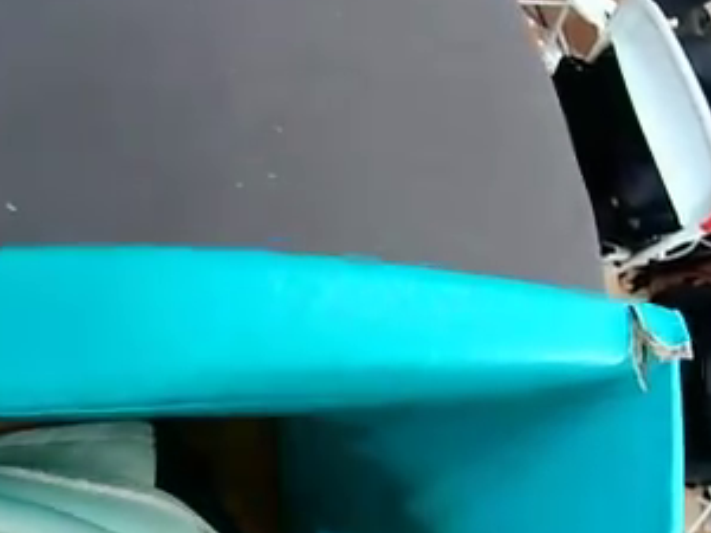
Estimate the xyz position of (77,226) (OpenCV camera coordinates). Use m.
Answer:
(-0.093, -0.018, 0.153)

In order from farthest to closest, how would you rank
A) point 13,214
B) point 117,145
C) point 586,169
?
point 586,169
point 117,145
point 13,214

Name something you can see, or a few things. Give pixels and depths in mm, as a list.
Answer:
- dark table (53, 24): 170 mm

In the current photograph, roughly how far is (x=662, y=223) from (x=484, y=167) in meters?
0.690

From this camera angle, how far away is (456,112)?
26.9 cm

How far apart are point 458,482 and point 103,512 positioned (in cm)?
6.1

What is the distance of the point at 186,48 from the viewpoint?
7.74 inches

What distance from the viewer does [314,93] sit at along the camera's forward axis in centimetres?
22.2

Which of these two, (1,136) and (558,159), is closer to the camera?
(1,136)

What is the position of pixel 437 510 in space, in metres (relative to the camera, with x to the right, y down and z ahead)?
(0.016, 0.043, 0.083)

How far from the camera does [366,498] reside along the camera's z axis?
0.105 metres

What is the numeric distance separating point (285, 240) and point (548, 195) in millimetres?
182

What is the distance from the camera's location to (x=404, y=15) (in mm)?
278

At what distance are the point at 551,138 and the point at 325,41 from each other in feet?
0.543

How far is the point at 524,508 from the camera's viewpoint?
0.068 metres

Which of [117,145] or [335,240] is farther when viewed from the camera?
[335,240]

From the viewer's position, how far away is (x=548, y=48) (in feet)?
6.392

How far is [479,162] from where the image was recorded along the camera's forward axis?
266mm
